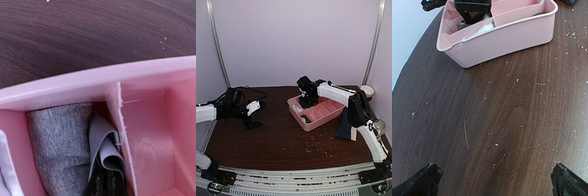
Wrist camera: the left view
**Question:** From the camera's point of view, is the pink tray located at [92, 87] or the grey underwear located at [60, 150] farther away?
a. the pink tray
b. the grey underwear
**Answer:** b

**Question:** From the camera, how far is the spot at [143, 187]?
a. 0.25 metres
b. 0.13 metres
c. 0.07 metres
**Answer:** b

**Question:** Need depth of the spot at [108, 184] from the camera.
a. 0.04 metres
b. 0.07 metres
**Answer:** b

**Question:** what is distance of the spot at [73, 190] to the camera
a. 0.15 metres
b. 0.08 metres
**Answer:** b

